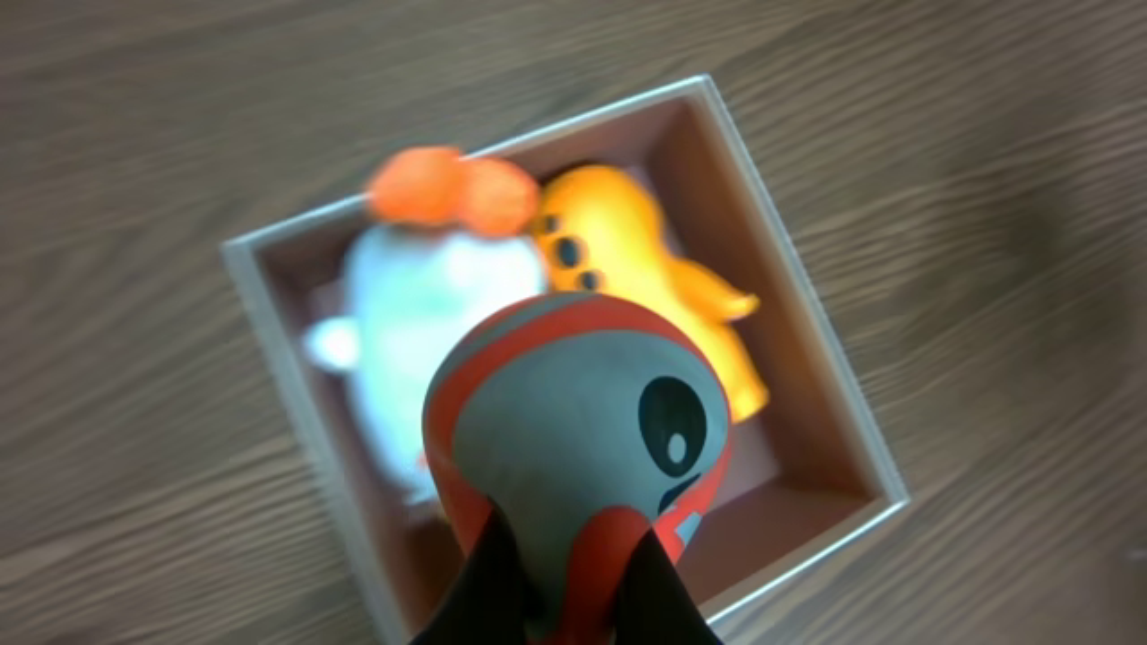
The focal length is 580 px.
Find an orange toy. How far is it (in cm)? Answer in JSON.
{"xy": [595, 230], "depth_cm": 24.5}
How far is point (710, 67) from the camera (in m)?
0.339
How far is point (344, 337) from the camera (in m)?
0.239
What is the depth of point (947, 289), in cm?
34.9
